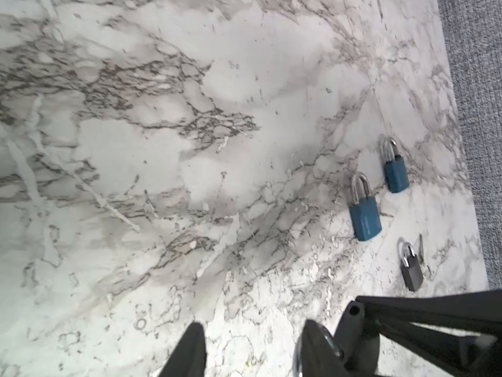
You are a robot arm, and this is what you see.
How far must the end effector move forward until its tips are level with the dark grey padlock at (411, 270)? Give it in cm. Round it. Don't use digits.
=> twenty centimetres
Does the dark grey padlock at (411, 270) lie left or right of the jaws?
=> right
